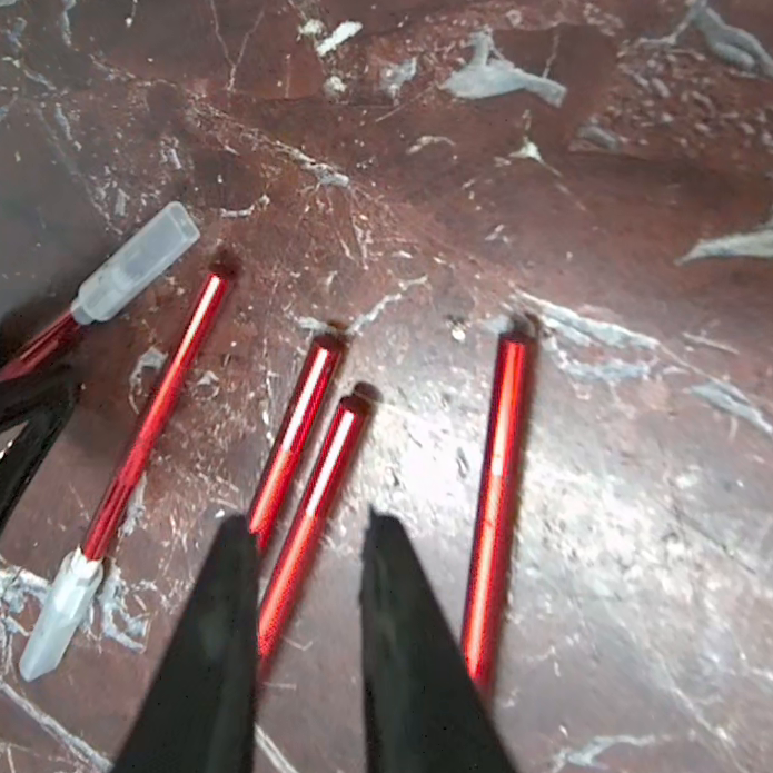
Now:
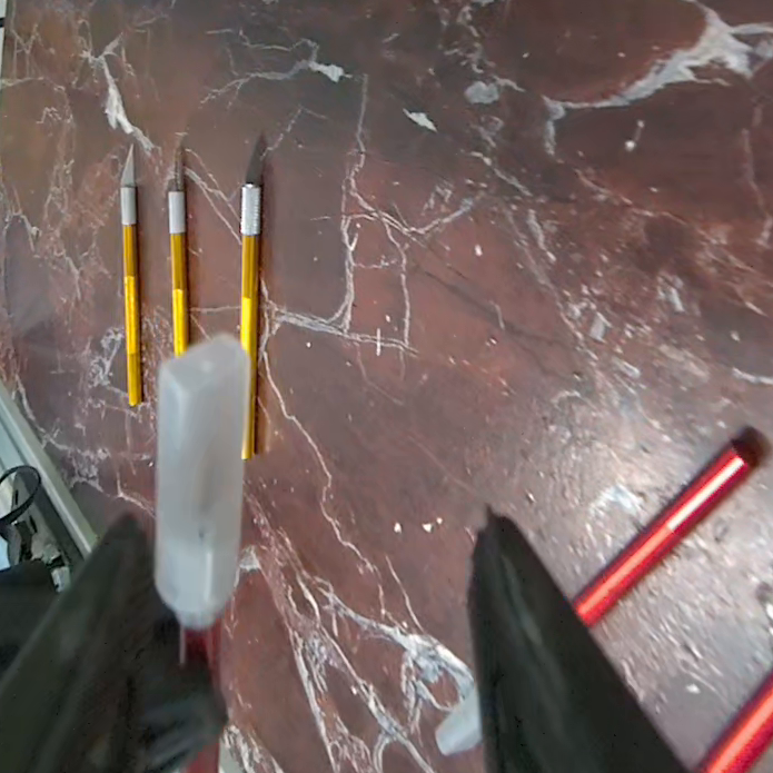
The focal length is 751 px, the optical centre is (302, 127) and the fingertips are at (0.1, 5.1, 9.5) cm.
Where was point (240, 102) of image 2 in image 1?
out of view
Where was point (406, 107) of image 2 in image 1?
out of view
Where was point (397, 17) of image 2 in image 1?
out of view
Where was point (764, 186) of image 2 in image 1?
[227, 37]
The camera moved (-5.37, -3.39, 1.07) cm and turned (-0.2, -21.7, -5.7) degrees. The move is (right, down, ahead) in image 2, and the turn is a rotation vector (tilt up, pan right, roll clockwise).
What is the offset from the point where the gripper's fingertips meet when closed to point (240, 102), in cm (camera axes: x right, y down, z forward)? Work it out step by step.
Match in image 1: out of view, so can't triangulate
Depth ≈ 35.2 cm
Right of the camera = (x - centre x) · depth / focal length = (240 - 302) · 35.2 / 751 = -2.9 cm
Down from the camera = (y - centre y) · depth / focal length = (102 - 127) · 35.2 / 751 = -1.2 cm
From the fingertips = (right, down, depth) - fingertips = (-2.9, -1.2, 35.2) - (0.1, 5.1, 9.5) = (-3.0, -6.3, 25.7) cm
Between the fingers? no
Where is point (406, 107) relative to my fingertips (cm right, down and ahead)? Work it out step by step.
Match in image 1: out of view, so can't triangulate
Depth ≈ 27.0 cm
Right of the camera = (x - centre x) · depth / focal length = (406 - 302) · 27.0 / 751 = 3.7 cm
Down from the camera = (y - centre y) · depth / focal length = (107 - 127) · 27.0 / 751 = -0.7 cm
From the fingertips = (right, down, depth) - fingertips = (3.7, -0.7, 27.0) - (0.1, 5.1, 9.5) = (3.6, -5.8, 17.5) cm
Between the fingers? no
